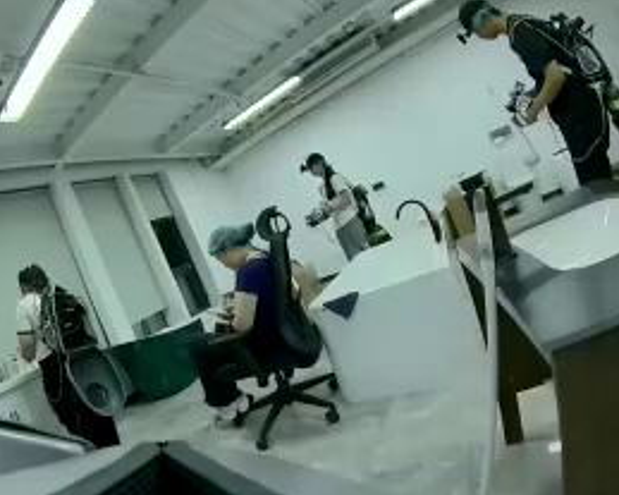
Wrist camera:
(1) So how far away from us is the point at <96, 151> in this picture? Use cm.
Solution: Depth: 353 centimetres.
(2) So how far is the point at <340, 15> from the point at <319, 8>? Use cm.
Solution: ~23 centimetres
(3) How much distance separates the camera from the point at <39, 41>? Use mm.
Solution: Looks like 1480 millimetres.
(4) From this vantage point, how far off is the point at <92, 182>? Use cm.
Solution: Looks like 374 centimetres.
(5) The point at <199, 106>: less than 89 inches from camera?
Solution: No
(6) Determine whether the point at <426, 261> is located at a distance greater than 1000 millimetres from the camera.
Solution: Yes
